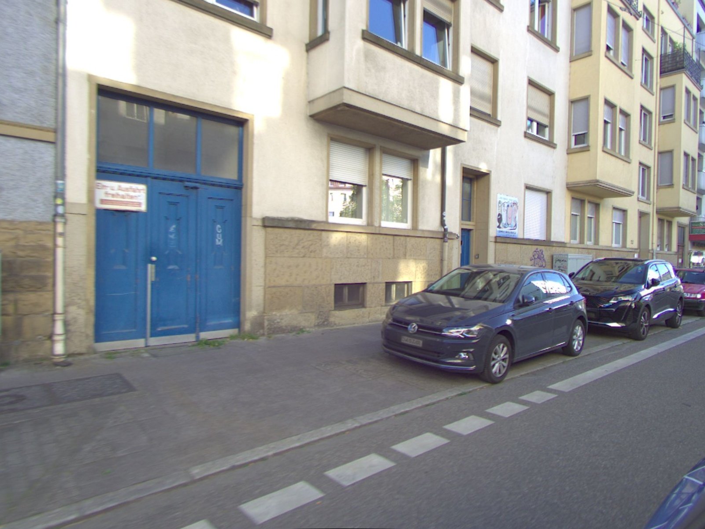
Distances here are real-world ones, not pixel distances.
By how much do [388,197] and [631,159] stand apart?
11.8 meters

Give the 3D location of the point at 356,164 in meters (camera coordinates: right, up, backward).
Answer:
(0.08, 2.04, -9.29)

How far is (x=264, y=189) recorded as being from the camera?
768cm

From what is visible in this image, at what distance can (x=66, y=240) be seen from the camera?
5.74 m

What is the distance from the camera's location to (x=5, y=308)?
17.3 feet

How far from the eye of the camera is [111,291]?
6.35 metres

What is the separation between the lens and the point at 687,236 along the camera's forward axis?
88.3 feet

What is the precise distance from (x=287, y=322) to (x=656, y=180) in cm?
2233

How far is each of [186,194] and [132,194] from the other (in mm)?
809

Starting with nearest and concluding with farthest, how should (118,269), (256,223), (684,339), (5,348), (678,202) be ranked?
(5,348) < (118,269) < (256,223) < (684,339) < (678,202)

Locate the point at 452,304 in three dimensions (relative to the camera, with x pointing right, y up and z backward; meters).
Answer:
(1.33, -0.51, -5.82)

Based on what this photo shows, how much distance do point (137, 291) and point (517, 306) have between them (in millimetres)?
5487

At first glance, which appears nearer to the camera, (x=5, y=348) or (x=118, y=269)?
(x=5, y=348)

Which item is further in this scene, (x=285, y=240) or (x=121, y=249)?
(x=285, y=240)

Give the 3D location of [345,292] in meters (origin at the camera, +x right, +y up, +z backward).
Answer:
(-0.15, -0.57, -9.13)

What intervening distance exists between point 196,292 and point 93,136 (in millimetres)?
2648

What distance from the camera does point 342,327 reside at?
28.3 ft

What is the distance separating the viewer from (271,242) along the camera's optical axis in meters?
7.71

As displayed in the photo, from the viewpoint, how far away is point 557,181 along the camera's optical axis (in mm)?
15034

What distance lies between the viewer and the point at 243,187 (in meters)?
7.56

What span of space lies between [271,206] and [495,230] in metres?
7.36

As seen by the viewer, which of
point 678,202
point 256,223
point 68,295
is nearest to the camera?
point 68,295

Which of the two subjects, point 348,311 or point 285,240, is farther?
point 348,311
